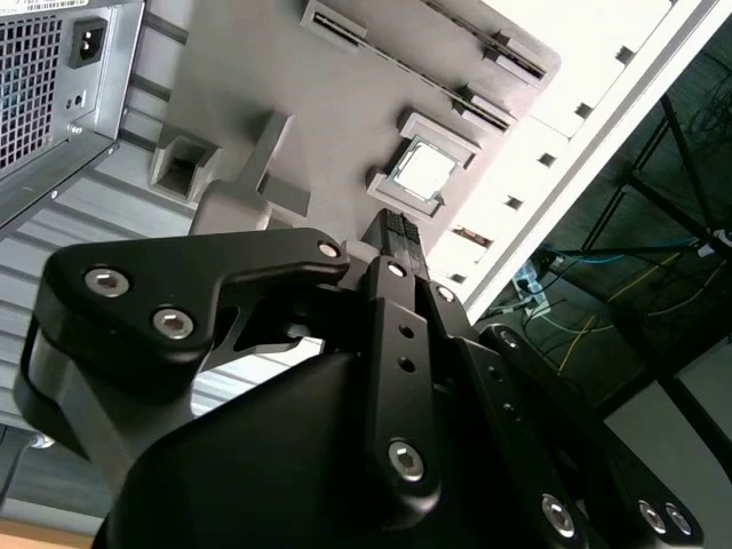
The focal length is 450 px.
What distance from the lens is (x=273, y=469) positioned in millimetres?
62

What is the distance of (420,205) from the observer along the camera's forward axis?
0.335m

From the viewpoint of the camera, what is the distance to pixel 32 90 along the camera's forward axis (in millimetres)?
215

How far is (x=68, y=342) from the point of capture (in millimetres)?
69

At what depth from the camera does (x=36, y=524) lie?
888 mm

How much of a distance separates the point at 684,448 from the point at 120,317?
185.5 cm

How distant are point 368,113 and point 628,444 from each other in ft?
5.949

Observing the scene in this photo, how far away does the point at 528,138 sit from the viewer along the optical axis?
32.7 cm

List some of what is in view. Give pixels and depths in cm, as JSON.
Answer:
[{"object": "cpu", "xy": [426, 169], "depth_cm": 31.6}]

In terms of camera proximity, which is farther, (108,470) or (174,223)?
(174,223)

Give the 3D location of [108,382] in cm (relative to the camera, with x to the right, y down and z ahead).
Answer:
(-4.0, 1.7, 7.0)

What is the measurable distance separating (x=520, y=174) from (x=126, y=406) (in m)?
0.328

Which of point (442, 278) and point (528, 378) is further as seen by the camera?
point (442, 278)

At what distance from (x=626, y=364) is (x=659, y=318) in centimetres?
22.3

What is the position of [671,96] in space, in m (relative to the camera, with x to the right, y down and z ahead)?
(0.775, -0.443, 1.129)

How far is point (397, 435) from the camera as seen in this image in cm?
6.9

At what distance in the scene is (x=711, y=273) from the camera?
1399 mm

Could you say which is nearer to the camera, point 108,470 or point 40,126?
point 108,470
